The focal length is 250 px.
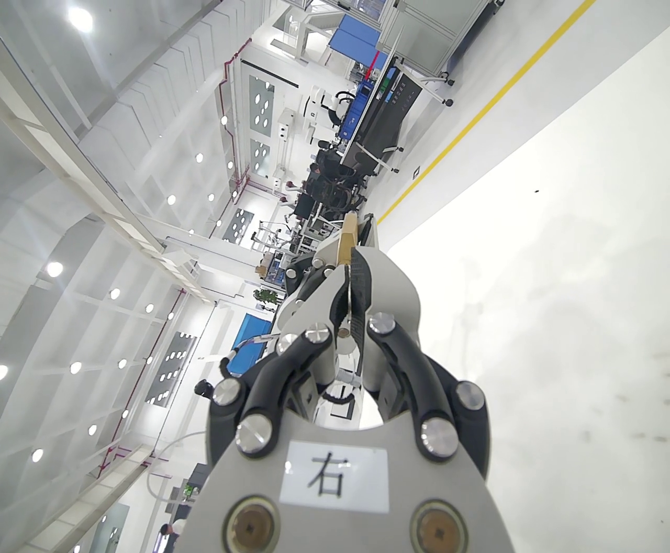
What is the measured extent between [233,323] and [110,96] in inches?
208.81

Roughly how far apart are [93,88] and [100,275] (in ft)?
10.82

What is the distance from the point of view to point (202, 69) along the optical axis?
14.072ft

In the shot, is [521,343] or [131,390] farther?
[131,390]

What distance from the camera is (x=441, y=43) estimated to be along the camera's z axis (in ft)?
8.83

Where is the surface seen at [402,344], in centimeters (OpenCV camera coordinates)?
(2.4, 2.9, 9.0)

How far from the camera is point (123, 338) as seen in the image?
5513 millimetres

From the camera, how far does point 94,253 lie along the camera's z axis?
4461 mm

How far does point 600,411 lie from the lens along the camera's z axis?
0.596ft

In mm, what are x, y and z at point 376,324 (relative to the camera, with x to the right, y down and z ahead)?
(16, 24, 97)

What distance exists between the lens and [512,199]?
358 mm

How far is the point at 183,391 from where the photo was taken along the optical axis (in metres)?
6.17

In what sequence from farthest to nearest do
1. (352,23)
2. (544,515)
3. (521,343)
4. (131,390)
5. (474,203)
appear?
(131,390), (352,23), (474,203), (521,343), (544,515)

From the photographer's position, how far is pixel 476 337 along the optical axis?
0.34 m

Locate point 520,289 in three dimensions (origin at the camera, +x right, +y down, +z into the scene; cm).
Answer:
(22.3, 3.4, 29.6)

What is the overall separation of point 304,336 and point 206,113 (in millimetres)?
6897

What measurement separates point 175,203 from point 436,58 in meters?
5.91

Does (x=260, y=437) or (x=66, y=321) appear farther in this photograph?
(x=66, y=321)

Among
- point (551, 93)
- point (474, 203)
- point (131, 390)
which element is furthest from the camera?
point (131, 390)

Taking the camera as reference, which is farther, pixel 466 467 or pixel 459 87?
pixel 459 87

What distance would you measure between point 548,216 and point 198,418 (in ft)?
26.42

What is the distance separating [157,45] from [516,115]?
17.071 feet

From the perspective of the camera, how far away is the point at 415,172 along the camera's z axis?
318.4 cm
